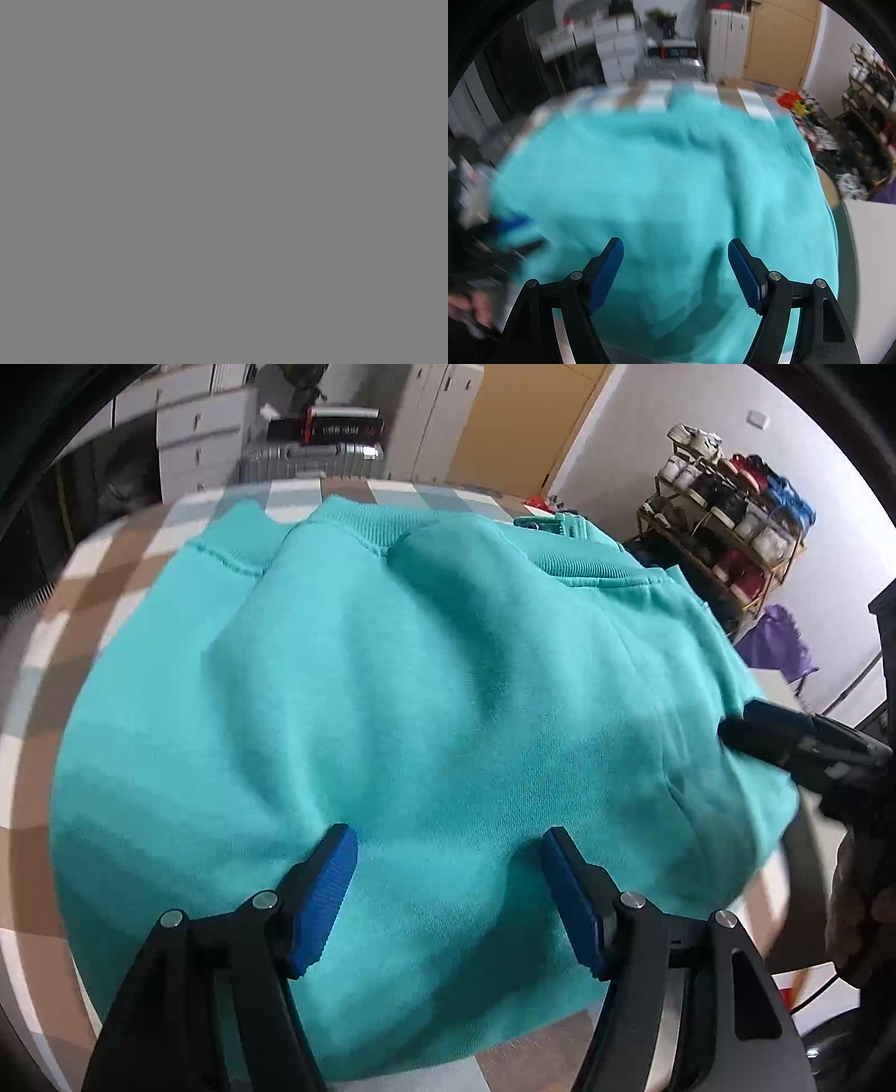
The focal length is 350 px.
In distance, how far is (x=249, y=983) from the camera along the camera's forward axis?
0.151 feet

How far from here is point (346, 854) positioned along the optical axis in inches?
3.90

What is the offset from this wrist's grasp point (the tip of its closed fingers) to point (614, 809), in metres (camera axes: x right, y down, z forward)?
(0.072, -0.009, 0.001)

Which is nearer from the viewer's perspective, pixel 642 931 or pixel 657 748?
pixel 642 931

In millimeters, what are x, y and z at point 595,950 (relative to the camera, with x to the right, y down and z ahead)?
(35, 47, 65)

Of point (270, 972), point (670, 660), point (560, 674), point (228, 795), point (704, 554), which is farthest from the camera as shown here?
point (704, 554)

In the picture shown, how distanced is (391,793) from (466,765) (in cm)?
2.7

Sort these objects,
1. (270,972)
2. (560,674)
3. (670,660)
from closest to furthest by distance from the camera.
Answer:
(270,972) → (560,674) → (670,660)

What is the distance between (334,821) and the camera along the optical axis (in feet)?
0.358

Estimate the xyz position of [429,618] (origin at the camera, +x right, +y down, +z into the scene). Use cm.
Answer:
(-0.6, -5.5, 14.0)

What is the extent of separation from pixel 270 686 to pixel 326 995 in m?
0.104

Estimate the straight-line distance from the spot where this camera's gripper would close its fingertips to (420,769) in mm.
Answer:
32

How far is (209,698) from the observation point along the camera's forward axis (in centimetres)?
10.8

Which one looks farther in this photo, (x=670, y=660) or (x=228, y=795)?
(x=670, y=660)

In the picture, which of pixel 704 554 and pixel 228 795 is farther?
pixel 704 554

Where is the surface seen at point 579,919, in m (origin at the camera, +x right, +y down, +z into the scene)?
(0.035, 0.044, 0.076)

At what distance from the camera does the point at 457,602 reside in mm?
138

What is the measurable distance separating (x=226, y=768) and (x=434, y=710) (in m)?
0.077

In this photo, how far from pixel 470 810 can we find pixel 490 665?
56 millimetres

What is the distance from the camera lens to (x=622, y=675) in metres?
0.147

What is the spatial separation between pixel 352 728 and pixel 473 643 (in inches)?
2.32

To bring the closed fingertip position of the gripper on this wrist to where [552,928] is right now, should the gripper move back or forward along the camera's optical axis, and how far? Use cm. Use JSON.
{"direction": "back", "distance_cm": 2.5}

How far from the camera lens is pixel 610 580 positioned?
0.609 ft

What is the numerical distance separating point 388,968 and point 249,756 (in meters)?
0.083

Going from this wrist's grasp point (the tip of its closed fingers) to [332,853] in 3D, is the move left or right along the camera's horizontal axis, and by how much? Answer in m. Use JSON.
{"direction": "left", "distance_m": 0.032}

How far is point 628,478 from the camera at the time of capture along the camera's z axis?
112.9 centimetres
